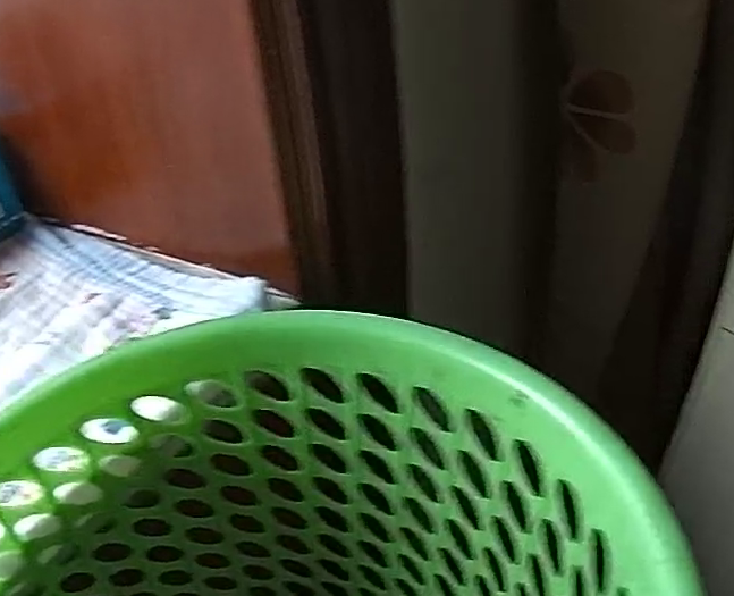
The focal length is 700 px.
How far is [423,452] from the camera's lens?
0.29m

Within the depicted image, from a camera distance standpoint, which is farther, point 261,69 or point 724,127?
point 724,127

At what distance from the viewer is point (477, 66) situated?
0.48 metres

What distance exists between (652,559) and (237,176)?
0.27m

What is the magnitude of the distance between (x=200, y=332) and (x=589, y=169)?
1.369 ft

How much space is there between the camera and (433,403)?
0.27 meters

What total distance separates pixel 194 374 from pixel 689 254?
0.54 m

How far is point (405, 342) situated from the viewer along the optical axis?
10.60 inches

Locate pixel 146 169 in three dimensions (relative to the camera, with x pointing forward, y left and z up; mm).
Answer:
(398, 126, 80)

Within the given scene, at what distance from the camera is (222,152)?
1.161 feet

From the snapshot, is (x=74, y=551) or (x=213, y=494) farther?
(x=213, y=494)

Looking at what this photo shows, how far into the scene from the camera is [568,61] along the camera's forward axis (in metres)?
0.54

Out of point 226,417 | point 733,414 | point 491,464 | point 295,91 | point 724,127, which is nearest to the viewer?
point 491,464

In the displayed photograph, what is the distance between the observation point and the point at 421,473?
0.967 feet

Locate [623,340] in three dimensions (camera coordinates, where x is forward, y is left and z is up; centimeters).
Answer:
(66.4, -25.5, -2.9)

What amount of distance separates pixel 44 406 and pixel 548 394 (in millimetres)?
189

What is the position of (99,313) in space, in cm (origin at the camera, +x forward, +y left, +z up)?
(37.4, 14.9, -0.6)

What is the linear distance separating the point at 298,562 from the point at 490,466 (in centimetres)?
13.8

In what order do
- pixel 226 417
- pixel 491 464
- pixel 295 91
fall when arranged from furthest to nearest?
1. pixel 295 91
2. pixel 226 417
3. pixel 491 464

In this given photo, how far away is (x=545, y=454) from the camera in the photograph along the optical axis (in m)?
0.24

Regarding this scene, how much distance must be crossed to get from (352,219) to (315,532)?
0.542ft

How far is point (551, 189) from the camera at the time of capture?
61.5 cm
